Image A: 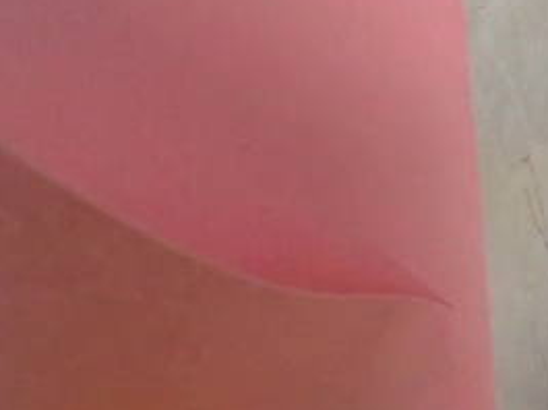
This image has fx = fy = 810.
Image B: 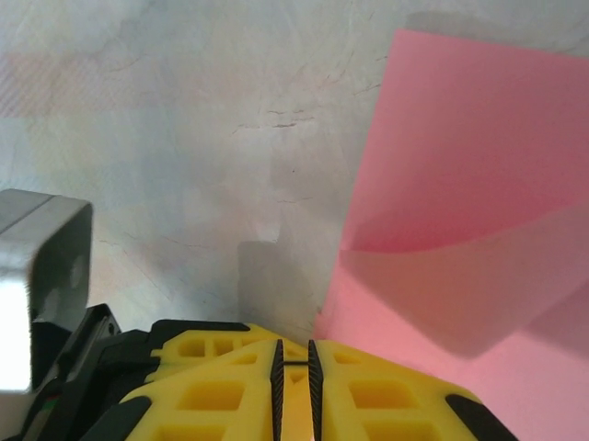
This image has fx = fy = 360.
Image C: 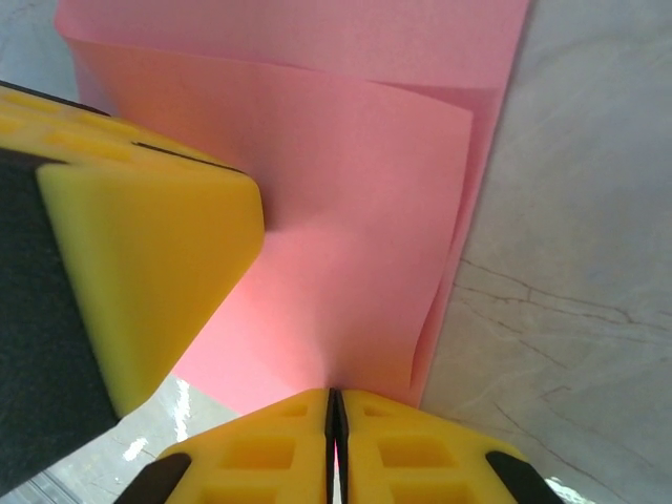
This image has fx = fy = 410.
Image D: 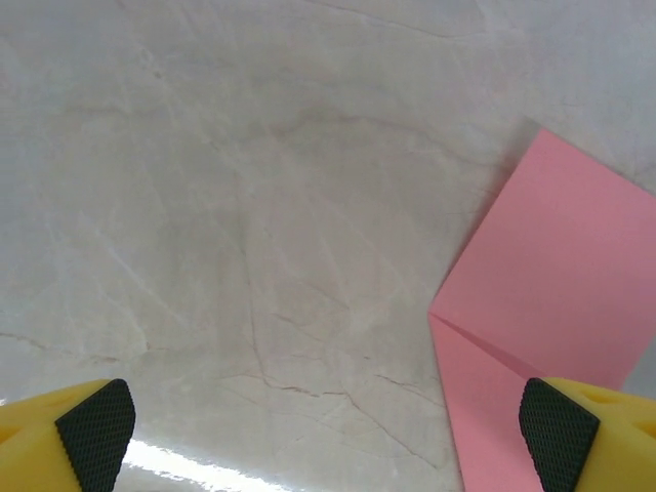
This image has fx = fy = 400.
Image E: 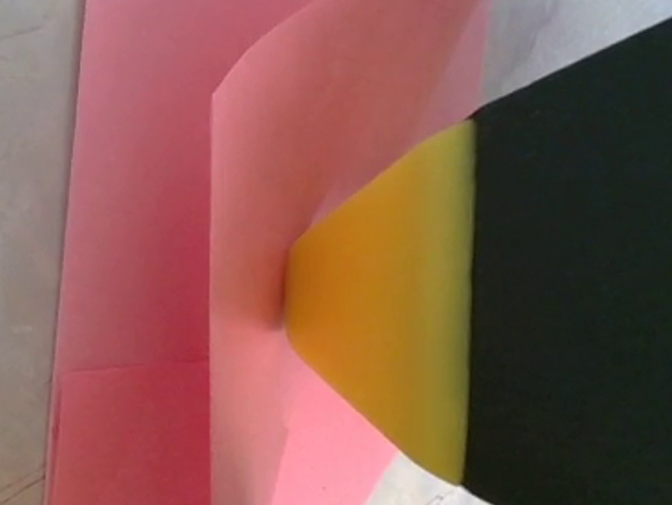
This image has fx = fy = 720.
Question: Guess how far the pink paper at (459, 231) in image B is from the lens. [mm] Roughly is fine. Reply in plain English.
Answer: Close to 95 millimeters.

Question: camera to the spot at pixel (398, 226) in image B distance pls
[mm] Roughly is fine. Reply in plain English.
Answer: I'd say 106 millimeters.

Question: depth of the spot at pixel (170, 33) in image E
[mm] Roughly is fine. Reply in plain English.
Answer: Looks like 99 millimeters.

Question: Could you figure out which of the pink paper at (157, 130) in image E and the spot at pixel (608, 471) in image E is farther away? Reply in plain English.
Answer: The pink paper at (157, 130) in image E is the more distant one.

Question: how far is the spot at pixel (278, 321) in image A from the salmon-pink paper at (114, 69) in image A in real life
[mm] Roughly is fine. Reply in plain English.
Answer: ~30 millimeters

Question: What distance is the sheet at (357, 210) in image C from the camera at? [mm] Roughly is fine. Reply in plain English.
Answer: About 73 millimeters from the camera.

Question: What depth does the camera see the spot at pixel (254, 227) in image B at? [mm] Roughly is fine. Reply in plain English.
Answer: That's 148 millimeters.

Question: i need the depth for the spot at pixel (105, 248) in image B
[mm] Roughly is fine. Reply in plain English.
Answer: 263 millimeters.

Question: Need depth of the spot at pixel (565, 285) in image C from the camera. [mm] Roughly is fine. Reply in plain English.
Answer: 60 millimeters, roughly.

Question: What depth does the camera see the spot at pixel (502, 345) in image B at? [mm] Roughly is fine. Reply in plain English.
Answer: Around 96 millimeters.

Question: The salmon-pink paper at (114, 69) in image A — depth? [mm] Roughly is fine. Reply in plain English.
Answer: The salmon-pink paper at (114, 69) in image A sits about 67 millimeters away.

